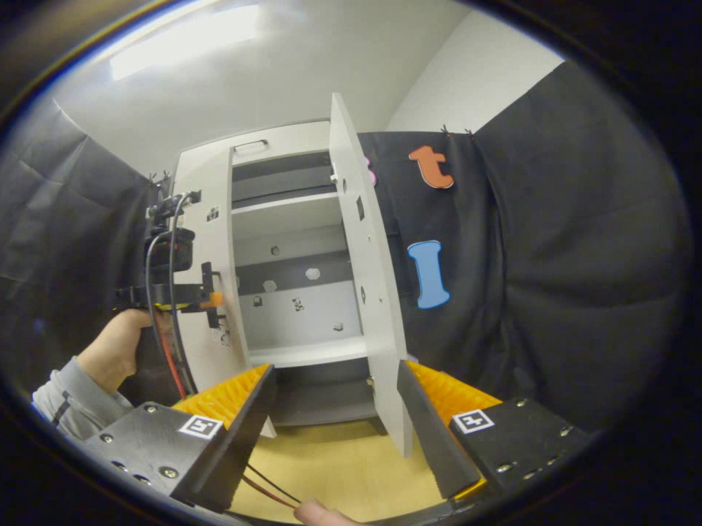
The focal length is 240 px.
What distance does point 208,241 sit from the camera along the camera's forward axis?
43.3 cm

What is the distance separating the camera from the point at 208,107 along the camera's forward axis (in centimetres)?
137.8

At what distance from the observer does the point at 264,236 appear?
817 millimetres

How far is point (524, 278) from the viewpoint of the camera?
0.856 meters

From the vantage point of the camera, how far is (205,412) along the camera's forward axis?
73 millimetres

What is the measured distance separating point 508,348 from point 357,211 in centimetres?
112.6

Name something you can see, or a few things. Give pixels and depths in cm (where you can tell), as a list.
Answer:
- shoe cabinet [303, 409]: 56.4 cm
- red-and-black cable [278, 500]

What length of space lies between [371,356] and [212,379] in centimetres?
37.5

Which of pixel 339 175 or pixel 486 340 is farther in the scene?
pixel 486 340

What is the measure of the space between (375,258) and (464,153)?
3.819ft

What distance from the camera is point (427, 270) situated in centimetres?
93.4

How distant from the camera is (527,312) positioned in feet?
2.746

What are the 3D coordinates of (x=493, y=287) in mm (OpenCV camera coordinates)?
(667, 124, 946)

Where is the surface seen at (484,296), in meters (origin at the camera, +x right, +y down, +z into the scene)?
(0.619, 0.168, 0.947)

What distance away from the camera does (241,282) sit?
2.583ft

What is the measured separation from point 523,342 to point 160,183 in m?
2.214

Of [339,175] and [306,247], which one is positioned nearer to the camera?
[339,175]

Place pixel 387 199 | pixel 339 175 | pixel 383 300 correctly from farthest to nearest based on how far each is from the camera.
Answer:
pixel 387 199, pixel 339 175, pixel 383 300
